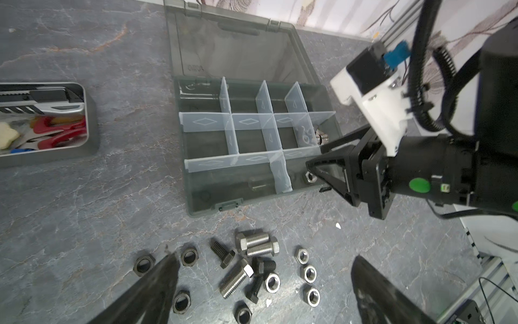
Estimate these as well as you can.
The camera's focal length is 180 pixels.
Q1. If you're looking at the black screw at (225, 255) in the image and want to look at the silver nut at (308, 271) next, which way do you shift your gaze, left or right?
A1. right

Q2. Would pushing the black screw at (225, 255) toward the silver nut at (308, 271) send it rightward in this image?
A2. yes

